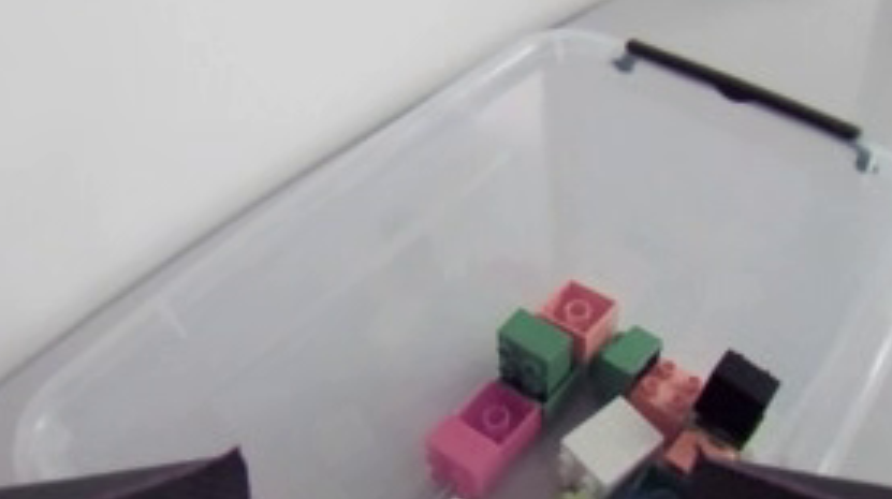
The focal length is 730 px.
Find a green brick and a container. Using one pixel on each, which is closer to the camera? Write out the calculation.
Green brick: at (536, 349), depth ≈ 34.4 cm
Container: at (297, 342), depth ≈ 26.3 cm
Comparison: 26.3 < 34.4
Answer: container
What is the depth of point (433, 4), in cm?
57.0
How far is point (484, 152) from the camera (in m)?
0.306
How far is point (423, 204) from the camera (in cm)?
28.9
